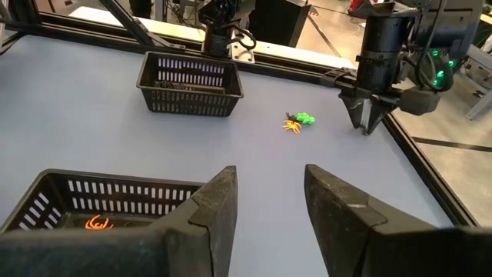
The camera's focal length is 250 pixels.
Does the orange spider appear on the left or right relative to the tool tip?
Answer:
right
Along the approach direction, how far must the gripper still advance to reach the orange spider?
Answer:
32.7 centimeters
